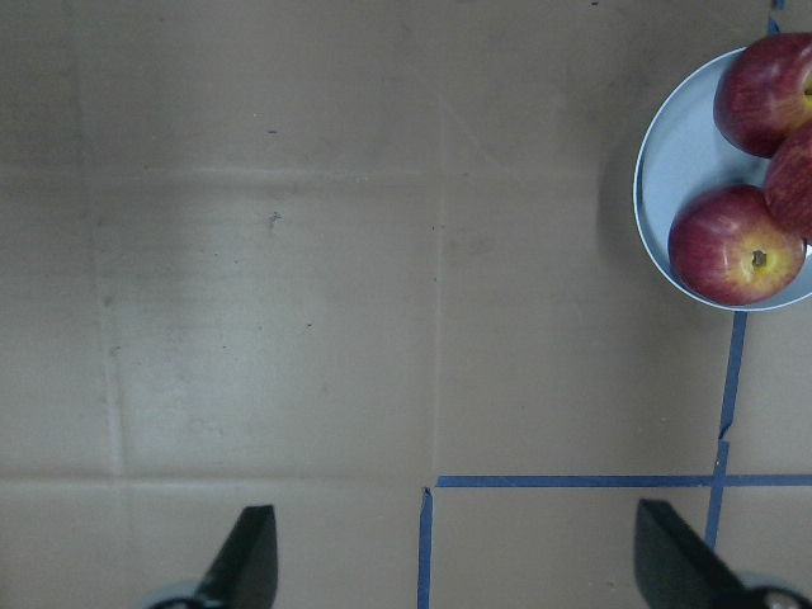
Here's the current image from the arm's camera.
the plate seen at (687, 159) sideways correction: 184 mm to the right
the apple seen at (731, 254) left or right of hand: right
the apple seen at (731, 254) distance along gripper axis: 219 mm
the plate seen at (687, 159) up/down from approach axis (gripper frame): 135 mm up
forward gap from the fingertips along the gripper's axis to the plate seen at (687, 159): 276 mm
